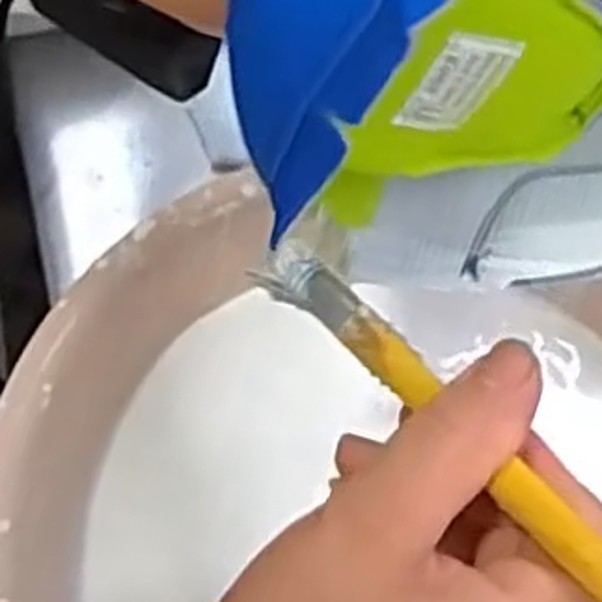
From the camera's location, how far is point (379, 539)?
25.1 centimetres

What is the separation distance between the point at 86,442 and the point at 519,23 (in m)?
0.253

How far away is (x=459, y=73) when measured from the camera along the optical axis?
291mm

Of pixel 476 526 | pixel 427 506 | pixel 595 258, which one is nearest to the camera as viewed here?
pixel 427 506

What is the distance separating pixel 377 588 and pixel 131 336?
0.234 metres

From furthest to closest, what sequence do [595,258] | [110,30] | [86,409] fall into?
[86,409]
[110,30]
[595,258]

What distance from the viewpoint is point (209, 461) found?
47.6 centimetres

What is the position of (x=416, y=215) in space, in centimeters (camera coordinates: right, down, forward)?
(3.7, -2.8, 36.3)

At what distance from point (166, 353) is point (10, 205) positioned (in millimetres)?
236

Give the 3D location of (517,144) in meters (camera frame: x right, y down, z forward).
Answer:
(0.065, -0.047, 0.336)

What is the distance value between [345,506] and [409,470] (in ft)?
0.055

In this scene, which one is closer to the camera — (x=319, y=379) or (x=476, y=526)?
(x=476, y=526)

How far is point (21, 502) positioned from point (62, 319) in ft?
0.232

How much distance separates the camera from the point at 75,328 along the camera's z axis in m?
0.436

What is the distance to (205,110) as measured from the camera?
60.6 centimetres

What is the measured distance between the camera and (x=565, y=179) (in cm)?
36.0

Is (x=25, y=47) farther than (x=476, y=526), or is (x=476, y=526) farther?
(x=25, y=47)

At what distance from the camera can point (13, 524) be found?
0.413 m

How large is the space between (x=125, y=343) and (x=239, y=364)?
2.11 inches

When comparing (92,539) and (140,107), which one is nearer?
(92,539)

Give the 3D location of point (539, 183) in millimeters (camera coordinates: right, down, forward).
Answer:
(77, -38, 361)

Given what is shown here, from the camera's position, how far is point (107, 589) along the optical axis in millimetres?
448

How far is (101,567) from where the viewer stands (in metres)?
0.452
